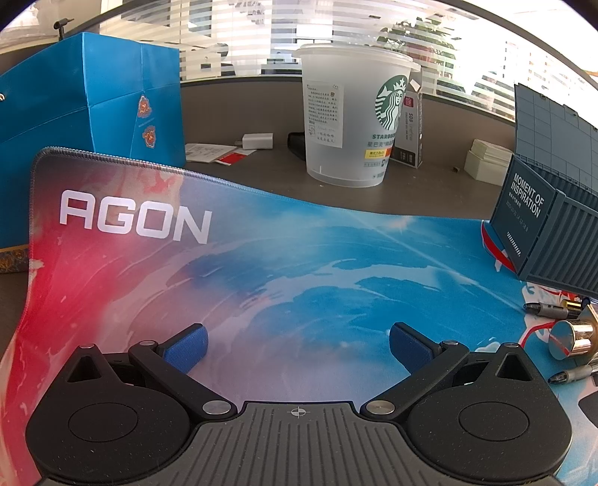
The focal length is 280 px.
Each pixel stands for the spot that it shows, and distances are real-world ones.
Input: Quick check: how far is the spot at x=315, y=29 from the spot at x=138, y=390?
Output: The spot at x=315, y=29 and the spot at x=138, y=390 are 1.345 metres apart.
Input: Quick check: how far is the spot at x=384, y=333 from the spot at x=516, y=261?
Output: The spot at x=384, y=333 and the spot at x=516, y=261 are 0.179 metres apart.
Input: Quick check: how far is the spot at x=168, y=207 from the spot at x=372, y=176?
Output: The spot at x=168, y=207 and the spot at x=372, y=176 are 0.255 metres apart.
